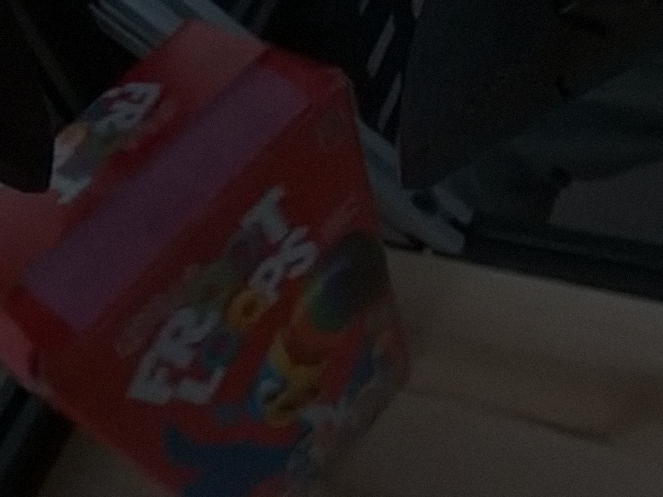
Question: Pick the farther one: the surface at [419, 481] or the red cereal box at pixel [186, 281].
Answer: the surface at [419, 481]

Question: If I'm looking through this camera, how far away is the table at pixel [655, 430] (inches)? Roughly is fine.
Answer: 8 inches

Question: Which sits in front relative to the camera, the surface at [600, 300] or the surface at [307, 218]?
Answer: the surface at [307, 218]

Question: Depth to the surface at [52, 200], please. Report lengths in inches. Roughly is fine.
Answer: 4 inches

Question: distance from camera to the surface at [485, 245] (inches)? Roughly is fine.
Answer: 9 inches

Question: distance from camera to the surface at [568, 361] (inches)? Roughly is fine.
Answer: 8 inches

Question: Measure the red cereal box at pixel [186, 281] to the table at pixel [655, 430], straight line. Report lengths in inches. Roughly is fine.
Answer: 6 inches

